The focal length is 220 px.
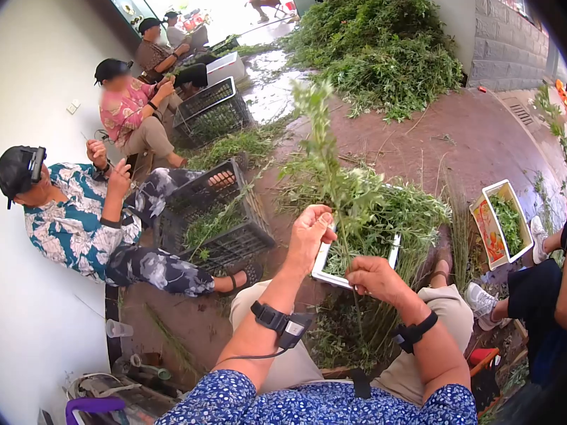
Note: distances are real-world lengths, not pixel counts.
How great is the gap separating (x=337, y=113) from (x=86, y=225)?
1.392 metres

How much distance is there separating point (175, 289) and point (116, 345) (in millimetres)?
861

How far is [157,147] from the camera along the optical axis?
1184mm

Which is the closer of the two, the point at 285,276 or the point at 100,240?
the point at 285,276

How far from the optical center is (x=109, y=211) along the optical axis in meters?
0.529

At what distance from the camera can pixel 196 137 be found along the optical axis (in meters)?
1.379

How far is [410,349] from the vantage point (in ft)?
0.999

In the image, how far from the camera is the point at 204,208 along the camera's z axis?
3.573ft

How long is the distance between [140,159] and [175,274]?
5.325ft

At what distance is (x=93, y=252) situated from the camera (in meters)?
0.482

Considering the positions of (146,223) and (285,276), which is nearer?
(285,276)

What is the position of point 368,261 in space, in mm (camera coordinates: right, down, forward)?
(156, 88, 372)

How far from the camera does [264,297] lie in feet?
1.192

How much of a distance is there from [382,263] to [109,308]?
146.2 centimetres

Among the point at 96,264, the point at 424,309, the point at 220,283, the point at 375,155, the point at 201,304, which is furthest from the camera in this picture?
the point at 375,155

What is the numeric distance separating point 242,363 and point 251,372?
2.4cm

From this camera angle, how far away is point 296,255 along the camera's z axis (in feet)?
1.196

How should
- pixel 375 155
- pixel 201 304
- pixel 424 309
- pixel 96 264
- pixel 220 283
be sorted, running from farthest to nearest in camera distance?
pixel 375 155 > pixel 201 304 > pixel 220 283 > pixel 96 264 > pixel 424 309

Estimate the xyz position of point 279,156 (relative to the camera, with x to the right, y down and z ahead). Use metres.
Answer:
(-0.022, -0.316, 1.206)

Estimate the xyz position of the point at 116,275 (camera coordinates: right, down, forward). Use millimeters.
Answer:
(-595, 232, 589)

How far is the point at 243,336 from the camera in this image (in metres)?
0.331

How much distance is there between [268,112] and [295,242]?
1286mm

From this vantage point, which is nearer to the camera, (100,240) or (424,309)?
(424,309)
